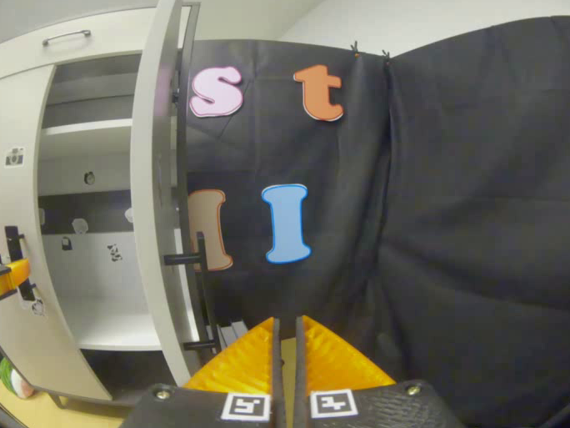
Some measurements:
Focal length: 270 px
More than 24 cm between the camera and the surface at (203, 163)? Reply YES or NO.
YES
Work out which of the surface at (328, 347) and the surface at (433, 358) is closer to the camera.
the surface at (328, 347)
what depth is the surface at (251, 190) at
37.7 cm
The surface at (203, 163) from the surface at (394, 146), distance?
30.4 cm
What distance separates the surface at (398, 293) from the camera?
41.5 cm
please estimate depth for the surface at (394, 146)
40.4 cm
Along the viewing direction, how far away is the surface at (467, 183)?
32.1 cm
